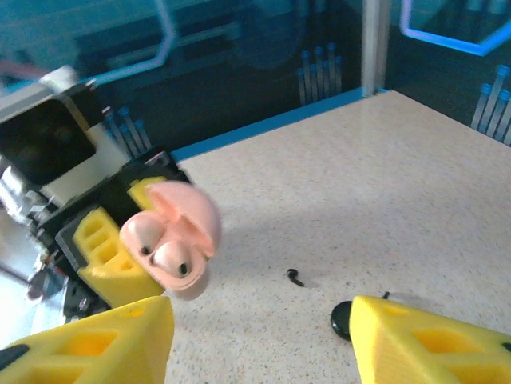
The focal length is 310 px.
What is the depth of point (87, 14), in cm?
59.8
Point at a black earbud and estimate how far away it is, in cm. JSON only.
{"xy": [295, 277], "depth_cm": 45.3}
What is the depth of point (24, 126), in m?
0.15
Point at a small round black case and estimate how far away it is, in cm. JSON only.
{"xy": [343, 321], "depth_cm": 37.5}
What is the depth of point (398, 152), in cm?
63.1
